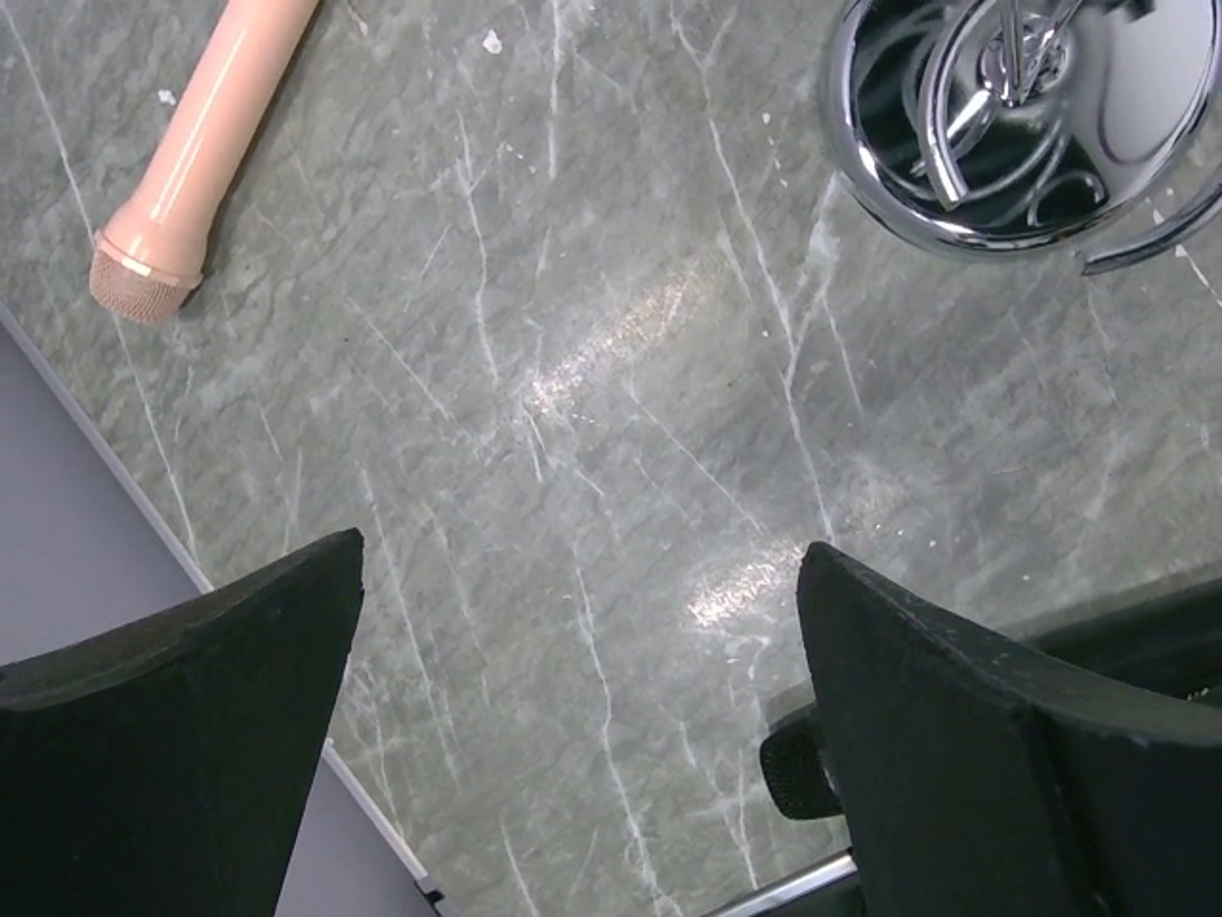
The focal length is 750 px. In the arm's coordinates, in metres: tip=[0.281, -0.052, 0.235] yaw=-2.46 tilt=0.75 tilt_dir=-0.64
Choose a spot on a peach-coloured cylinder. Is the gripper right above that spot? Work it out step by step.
Peach-coloured cylinder: at (155, 234)
Where the gripper would land: (703, 431)
Gap right in the image ≈ -0.271 m
Gap up in the image ≈ 0.093 m
Image right, in the arm's axes = (cos(yaw), sin(yaw)) = (cos(-2.46), sin(-2.46)) = (-0.777, -0.630)
Image up, in the arm's axes = (-sin(yaw), cos(yaw)) = (0.630, -0.777)
Move = gap right × image right + gap up × image up = -0.271 × (-0.777, -0.630) + 0.093 × (0.630, -0.777) = (0.269, 0.098) m
Target = tip + move = (0.281, -0.052) + (0.269, 0.098) = (0.550, 0.046) m
Length of the move = √(0.269² + 0.098²) = 0.286 m
Lined up (within 0.02 m)? 0.286 ≥ 0.02, so no
